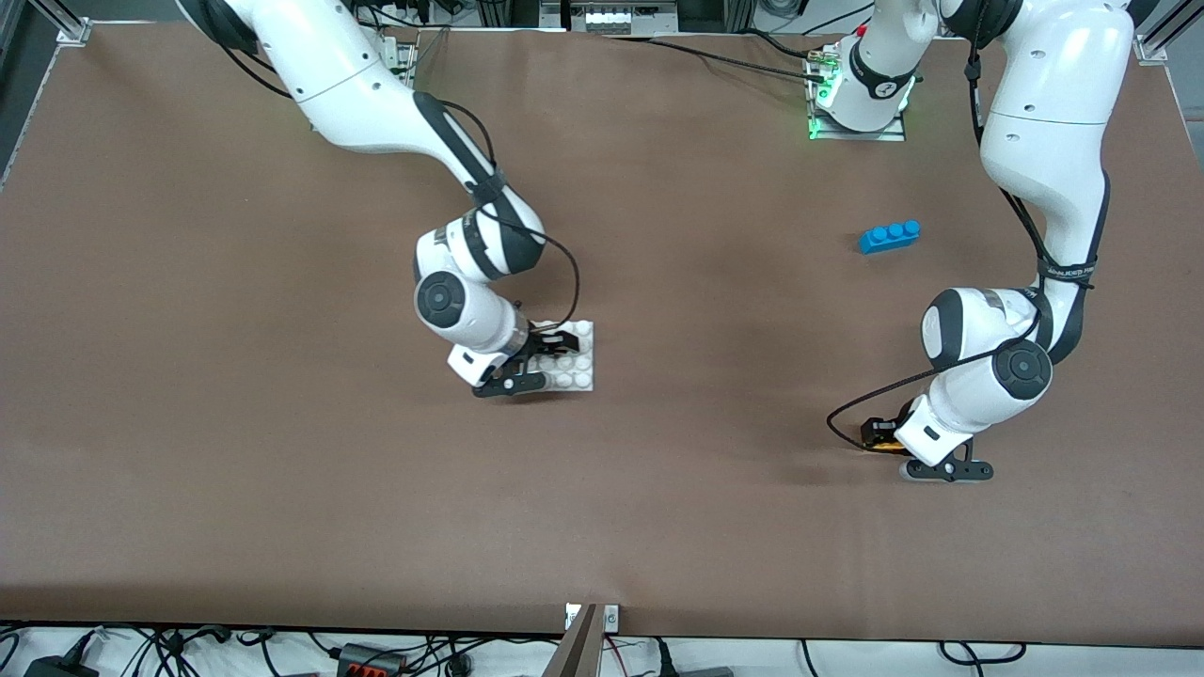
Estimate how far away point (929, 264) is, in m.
1.161
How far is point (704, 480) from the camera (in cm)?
103.5
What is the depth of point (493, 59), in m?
1.323
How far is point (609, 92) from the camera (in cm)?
128.4
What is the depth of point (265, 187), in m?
1.222
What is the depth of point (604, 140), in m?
1.243
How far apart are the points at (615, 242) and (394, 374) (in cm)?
47.8
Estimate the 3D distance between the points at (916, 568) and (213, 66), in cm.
167.6
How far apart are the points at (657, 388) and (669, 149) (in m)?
0.497
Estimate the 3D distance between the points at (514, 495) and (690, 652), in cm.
37.2
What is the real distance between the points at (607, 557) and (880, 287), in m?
0.700
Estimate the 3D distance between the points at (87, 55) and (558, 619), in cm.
152.8
